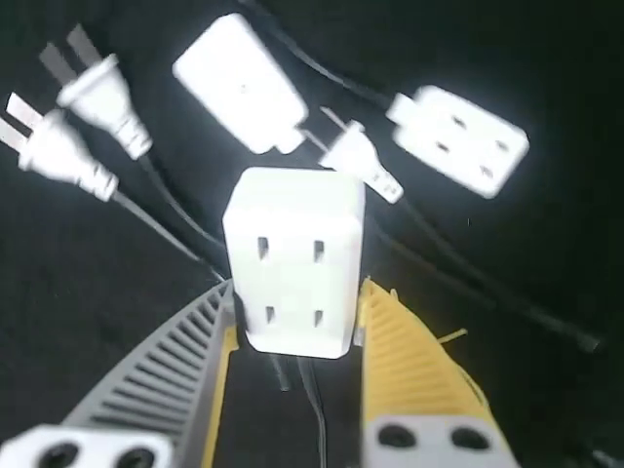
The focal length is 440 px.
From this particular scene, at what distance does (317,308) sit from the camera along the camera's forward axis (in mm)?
122

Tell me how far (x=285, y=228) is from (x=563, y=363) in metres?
0.206

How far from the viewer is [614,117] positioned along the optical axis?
19.1cm

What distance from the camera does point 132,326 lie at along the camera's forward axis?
22.7 cm

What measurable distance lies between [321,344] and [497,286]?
0.127 metres

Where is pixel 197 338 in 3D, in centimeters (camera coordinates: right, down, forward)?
(-2.4, 2.6, 10.2)

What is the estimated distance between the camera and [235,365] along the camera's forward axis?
23.6 centimetres

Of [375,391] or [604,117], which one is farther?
[604,117]

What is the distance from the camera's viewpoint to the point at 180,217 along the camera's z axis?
20.4cm

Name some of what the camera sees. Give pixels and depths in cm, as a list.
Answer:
- white outlet block (293,268): 11.3 cm
- white outlet socket (459,141): 18.5 cm

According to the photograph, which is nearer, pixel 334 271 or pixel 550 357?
pixel 334 271

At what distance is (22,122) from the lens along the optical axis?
0.607 ft

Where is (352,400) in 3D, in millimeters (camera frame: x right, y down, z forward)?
(29, 97, 249)

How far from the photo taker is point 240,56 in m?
0.165

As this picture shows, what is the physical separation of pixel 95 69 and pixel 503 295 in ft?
0.690

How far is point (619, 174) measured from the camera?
0.200m

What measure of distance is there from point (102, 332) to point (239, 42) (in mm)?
160

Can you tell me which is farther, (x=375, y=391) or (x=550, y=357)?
(x=550, y=357)
